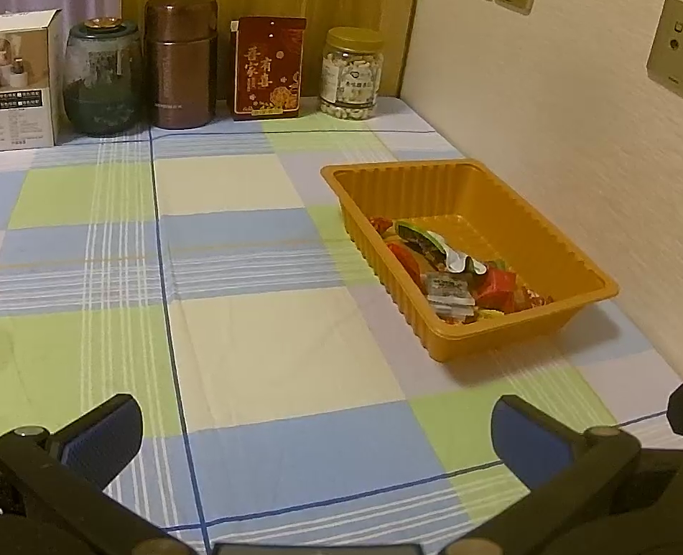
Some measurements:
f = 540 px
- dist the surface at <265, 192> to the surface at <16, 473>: 59.3 centimetres
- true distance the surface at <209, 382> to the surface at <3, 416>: 16.9 centimetres
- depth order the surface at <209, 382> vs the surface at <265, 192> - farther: the surface at <265, 192>
